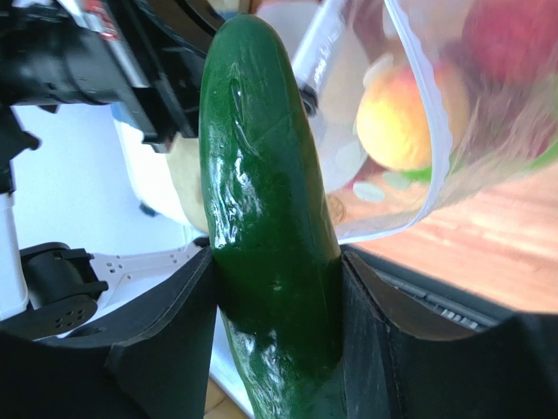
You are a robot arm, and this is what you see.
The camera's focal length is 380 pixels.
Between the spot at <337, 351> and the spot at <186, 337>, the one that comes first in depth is the spot at <186, 337>.
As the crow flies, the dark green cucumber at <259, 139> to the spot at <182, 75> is 129 mm.
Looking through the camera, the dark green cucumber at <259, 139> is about 112 mm away.
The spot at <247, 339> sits 124 mm from the camera.
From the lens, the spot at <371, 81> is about 261 mm away.
